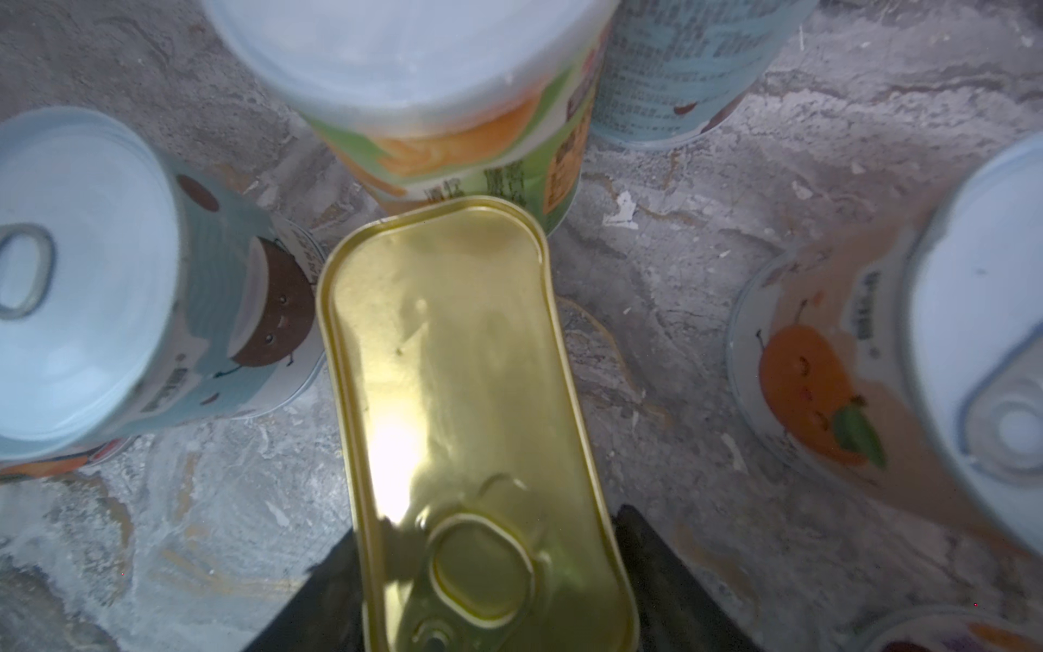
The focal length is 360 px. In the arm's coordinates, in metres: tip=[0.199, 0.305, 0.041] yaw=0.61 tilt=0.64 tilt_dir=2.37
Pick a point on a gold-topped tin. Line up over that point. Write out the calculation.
Gold-topped tin: pixel (451, 367)
Going straight down, the gripper lands at: (492, 527)
Error right in the picture ≈ -0.005 m
Error up in the picture ≈ 0.038 m
Picture right, in the arm's axes = (cos(yaw), sin(yaw)) = (cos(0.61), sin(0.61)) = (0.820, 0.573)
Picture up, in the arm's axes = (-sin(yaw), cos(yaw)) = (-0.573, 0.820)
Move = error right · picture right + error up · picture up = -0.005 · (0.820, 0.573) + 0.038 · (-0.573, 0.820) = (-0.026, 0.028) m
Target = tip + move = (0.199, 0.305) + (-0.026, 0.028) = (0.173, 0.333) m
Distance to move = √((-0.026)² + 0.028²) = 0.038 m
Lined up before moving (within 0.02 m)? 0.038 ≥ 0.02, so no
